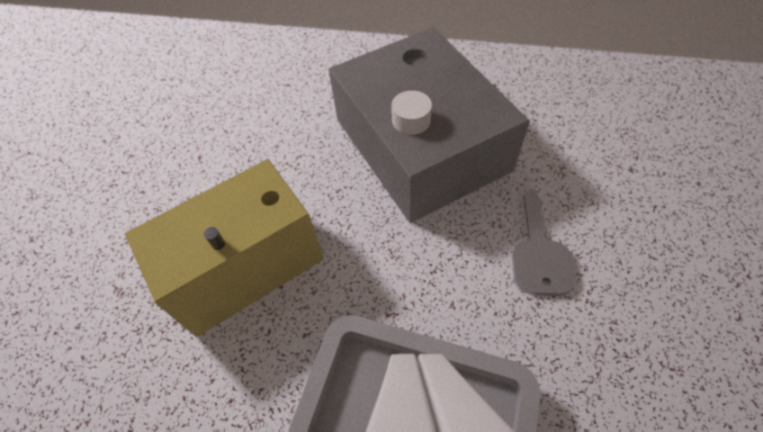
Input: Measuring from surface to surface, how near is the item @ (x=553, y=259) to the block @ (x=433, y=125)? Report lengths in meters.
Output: 0.014 m
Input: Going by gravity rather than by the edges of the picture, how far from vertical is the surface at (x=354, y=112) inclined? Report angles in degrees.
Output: 1°
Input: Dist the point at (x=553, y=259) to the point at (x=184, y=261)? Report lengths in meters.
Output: 0.155 m
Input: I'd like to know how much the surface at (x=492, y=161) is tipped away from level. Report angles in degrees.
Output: 90°
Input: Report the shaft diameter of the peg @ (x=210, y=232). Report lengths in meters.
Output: 0.005 m
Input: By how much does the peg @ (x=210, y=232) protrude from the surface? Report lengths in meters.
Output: 0.008 m
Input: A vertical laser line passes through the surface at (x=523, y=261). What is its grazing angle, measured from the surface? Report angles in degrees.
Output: 90°
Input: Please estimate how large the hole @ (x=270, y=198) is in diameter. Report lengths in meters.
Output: 0.008 m
